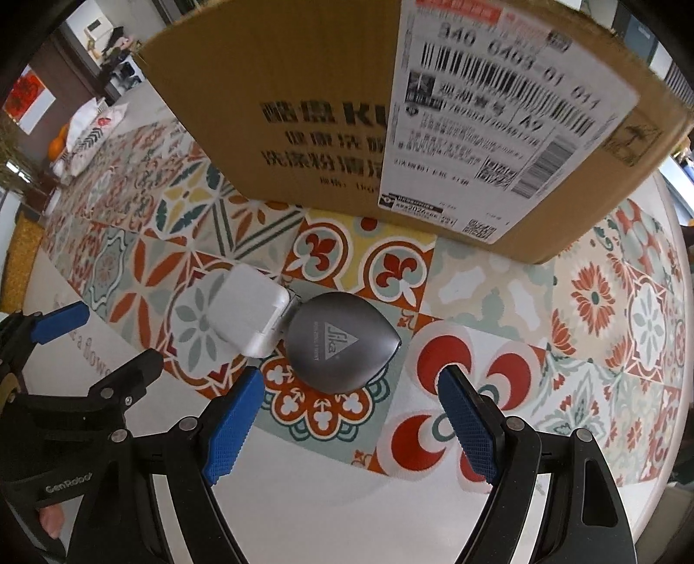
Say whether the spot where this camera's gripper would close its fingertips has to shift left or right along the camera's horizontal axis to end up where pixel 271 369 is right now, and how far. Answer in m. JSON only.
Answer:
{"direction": "left", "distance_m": 0.050}

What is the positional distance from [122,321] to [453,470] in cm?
29.5

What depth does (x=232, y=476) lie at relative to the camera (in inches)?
5.52

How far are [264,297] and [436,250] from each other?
0.108 metres

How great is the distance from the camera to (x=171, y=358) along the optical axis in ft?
0.549

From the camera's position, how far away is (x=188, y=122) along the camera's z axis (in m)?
0.104

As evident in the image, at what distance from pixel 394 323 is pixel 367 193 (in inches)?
3.00

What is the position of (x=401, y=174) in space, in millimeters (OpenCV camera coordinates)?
(24, -59, 115)

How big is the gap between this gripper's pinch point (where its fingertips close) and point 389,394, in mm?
32

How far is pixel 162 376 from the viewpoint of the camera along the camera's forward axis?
0.165 m

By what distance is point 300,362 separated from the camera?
0.130 m

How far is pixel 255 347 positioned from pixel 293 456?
0.239 feet

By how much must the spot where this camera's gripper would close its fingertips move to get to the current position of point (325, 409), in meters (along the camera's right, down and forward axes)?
(-0.016, 0.028, 0.018)

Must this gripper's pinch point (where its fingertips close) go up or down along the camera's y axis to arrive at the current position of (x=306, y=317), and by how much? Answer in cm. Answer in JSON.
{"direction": "up", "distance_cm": 2.7}

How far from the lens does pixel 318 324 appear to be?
13.2 centimetres

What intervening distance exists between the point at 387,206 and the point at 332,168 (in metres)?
0.040

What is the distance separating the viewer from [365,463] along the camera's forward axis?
0.445 feet

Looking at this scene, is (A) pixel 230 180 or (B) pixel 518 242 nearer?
(B) pixel 518 242

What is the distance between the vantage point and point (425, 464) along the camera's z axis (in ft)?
0.430

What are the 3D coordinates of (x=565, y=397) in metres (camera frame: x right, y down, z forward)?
(0.143, 0.066, 0.127)

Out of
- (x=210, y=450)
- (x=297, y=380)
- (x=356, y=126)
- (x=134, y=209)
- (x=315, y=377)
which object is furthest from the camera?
(x=134, y=209)

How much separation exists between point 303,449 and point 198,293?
0.133 metres

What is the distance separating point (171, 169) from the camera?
0.226 m

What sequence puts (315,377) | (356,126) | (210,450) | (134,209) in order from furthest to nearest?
(134,209), (315,377), (356,126), (210,450)

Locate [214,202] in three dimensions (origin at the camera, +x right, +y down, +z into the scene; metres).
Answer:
(-0.119, -0.083, 0.199)

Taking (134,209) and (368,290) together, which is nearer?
(368,290)

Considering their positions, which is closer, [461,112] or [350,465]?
[461,112]
